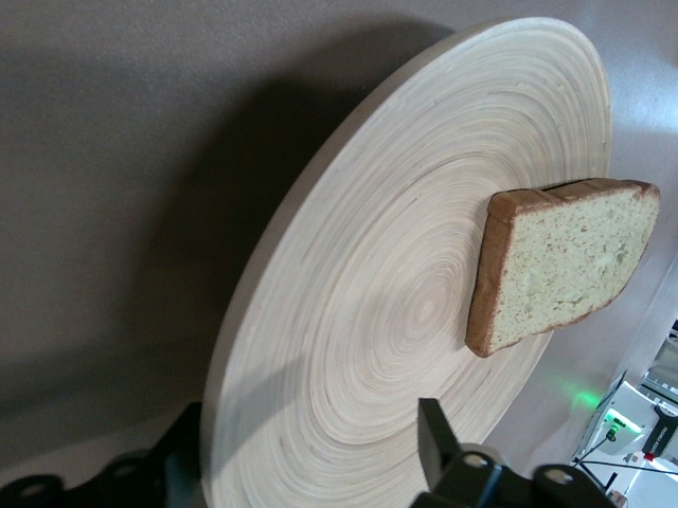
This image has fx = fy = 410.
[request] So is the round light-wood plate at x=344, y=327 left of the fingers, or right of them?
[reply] right
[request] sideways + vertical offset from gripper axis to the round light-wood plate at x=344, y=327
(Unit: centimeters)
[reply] right by 1.1 centimetres, up by 2.7 centimetres
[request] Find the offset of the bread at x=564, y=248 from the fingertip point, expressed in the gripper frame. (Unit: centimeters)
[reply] right by 15.1 centimetres, up by 6.0 centimetres, forward by 10.1 centimetres
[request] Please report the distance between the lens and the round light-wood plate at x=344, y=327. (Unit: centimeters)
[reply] 19.5 centimetres
